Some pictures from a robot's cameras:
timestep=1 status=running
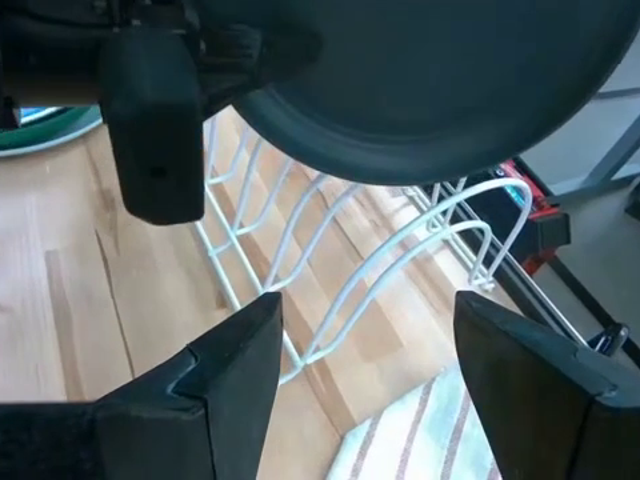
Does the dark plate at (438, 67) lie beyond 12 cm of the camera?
yes
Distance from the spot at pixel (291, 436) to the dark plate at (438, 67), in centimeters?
27.4 cm
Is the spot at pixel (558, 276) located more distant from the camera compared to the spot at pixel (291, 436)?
yes
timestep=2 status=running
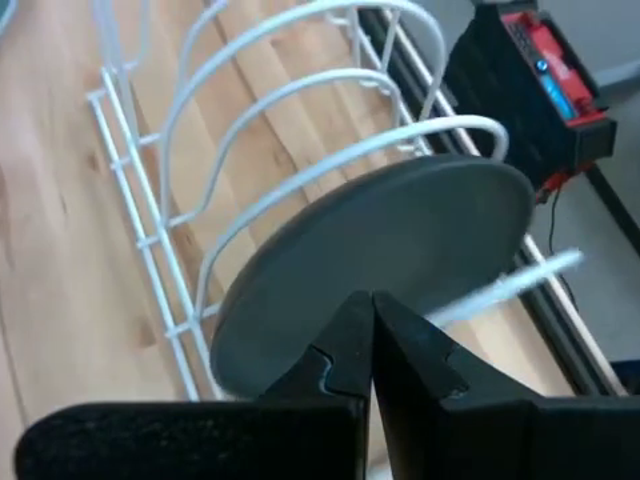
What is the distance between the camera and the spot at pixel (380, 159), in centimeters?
38.6 cm
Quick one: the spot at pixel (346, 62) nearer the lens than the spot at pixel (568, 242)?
yes
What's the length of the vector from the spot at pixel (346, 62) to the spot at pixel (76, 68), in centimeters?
23.8 cm
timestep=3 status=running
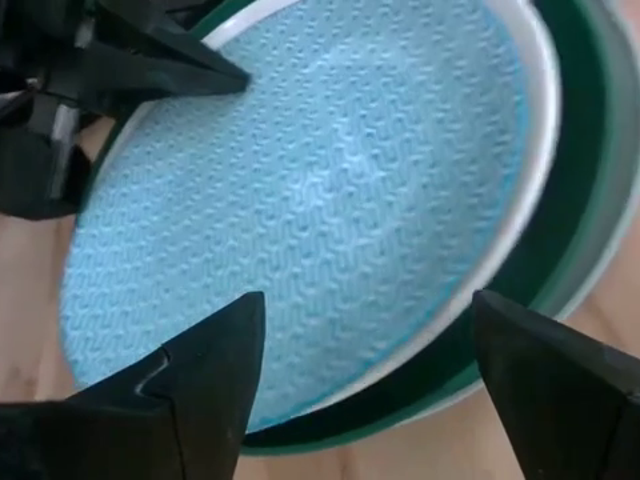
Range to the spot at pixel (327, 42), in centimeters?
21.7 cm
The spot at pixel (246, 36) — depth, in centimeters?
24.9 cm
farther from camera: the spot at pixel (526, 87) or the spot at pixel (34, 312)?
the spot at pixel (34, 312)
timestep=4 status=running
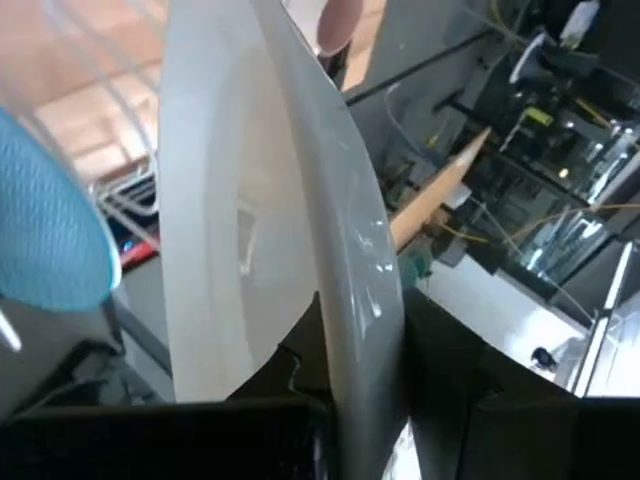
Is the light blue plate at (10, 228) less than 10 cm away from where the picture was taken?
no
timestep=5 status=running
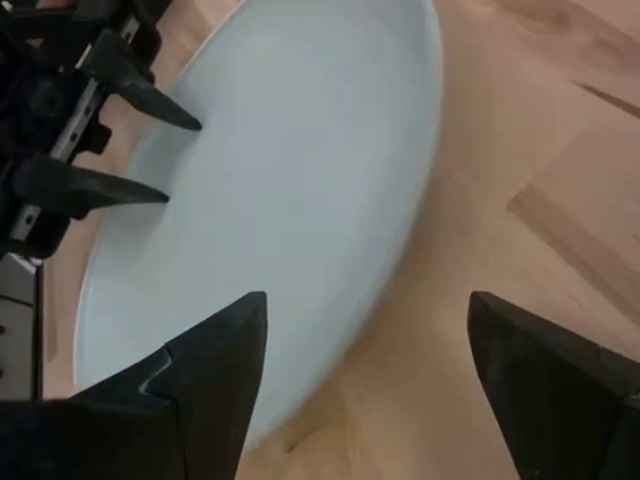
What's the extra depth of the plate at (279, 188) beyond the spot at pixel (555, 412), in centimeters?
14.9 cm
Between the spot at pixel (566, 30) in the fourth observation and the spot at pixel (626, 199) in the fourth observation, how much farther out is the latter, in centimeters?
63.8 cm
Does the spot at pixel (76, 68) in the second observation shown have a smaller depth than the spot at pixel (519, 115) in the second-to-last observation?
yes
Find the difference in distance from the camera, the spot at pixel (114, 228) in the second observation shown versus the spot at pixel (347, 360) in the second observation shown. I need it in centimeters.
26.1 cm
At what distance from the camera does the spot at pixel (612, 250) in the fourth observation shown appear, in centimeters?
412.0 cm
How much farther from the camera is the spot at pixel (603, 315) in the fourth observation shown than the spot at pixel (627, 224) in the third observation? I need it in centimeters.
321.8 cm
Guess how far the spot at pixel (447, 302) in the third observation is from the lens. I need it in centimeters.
12.4 cm
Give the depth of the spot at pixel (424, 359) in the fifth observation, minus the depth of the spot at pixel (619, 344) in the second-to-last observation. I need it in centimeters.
-347.0 cm
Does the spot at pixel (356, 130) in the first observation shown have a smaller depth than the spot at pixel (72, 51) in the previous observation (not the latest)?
yes
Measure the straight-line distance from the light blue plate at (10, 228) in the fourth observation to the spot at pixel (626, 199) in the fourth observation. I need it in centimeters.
479.9 cm
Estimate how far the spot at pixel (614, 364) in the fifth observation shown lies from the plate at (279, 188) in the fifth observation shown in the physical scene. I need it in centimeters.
17.3 cm
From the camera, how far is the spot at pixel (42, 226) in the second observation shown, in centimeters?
32.5 cm
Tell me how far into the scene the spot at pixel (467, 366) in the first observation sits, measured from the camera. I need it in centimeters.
9.7 cm
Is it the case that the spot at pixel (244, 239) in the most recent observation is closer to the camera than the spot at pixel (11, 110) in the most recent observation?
yes
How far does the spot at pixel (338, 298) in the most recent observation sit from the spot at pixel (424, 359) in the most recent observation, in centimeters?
4.5 cm
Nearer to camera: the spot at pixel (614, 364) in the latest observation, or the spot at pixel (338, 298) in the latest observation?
the spot at pixel (614, 364) in the latest observation
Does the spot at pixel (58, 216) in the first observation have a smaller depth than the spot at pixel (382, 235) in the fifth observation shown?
no
